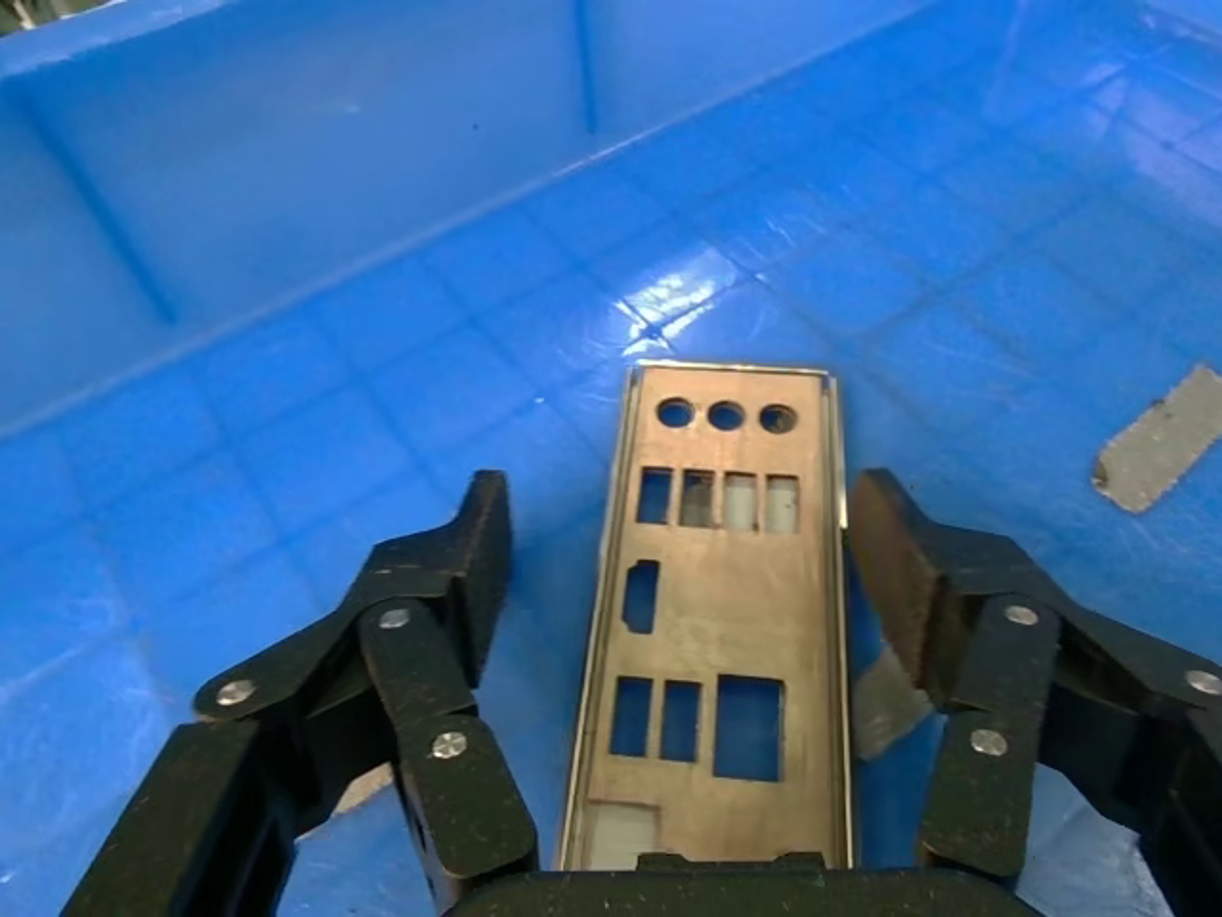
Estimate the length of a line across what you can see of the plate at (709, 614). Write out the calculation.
True size ≈ 5.5 cm
Edges: (594, 616), (844, 612)
Size in the image = √((844 − 594)² + (616 − 612)²) = 250 px
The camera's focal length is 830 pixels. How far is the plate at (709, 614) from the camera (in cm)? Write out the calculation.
Distance = focal length × true size / size in the image = 830 × 5.5 / 250 = 18.3 cm
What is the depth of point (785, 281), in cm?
25.4
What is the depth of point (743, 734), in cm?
17.0
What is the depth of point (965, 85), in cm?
31.3
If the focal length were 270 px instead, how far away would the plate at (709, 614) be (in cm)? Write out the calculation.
Distance = focal length × true size / size in the image = 270 × 5.5 / 250 = 5.9 cm
